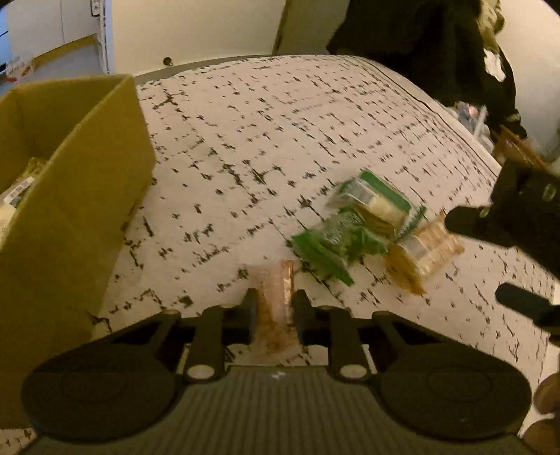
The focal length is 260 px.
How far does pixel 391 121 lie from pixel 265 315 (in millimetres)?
315

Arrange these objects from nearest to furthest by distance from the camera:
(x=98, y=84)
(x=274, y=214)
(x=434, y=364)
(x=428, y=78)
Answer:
1. (x=434, y=364)
2. (x=98, y=84)
3. (x=274, y=214)
4. (x=428, y=78)

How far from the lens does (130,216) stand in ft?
0.527

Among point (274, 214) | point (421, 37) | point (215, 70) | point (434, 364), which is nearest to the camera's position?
point (434, 364)

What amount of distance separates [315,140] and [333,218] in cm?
10.7

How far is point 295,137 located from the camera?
0.828 feet

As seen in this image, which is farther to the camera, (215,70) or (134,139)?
(215,70)

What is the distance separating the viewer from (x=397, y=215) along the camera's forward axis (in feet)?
0.652

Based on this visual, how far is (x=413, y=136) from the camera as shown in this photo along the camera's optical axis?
0.306 metres

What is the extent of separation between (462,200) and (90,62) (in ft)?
6.445

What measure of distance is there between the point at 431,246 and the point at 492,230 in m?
0.105

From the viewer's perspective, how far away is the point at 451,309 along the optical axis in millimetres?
176

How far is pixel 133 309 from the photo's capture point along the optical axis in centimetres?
14.1

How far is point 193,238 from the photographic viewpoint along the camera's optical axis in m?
0.176

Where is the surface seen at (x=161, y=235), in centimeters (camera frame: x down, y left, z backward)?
(0.2, 8.2, -17.2)

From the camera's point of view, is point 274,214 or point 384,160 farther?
point 384,160

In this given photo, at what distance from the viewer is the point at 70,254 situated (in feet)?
0.318

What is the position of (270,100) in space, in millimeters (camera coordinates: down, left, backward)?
(-162, 9, -287)

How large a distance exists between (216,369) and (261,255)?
0.120 meters

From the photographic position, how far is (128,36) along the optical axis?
2.445 feet

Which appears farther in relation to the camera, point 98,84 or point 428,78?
point 428,78

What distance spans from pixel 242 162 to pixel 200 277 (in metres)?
0.111

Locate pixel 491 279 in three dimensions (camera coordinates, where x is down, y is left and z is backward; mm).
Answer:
(48, -224, -201)
